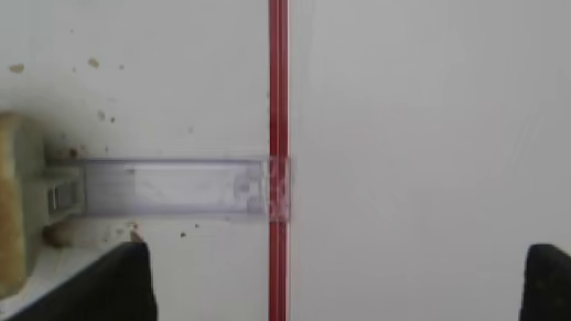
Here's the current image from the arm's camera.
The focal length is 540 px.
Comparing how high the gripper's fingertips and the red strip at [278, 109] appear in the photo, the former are lower.
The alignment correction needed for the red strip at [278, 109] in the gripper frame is 0.034 metres left and 0.026 metres down.
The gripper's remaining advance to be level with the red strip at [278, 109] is 0.196 metres.
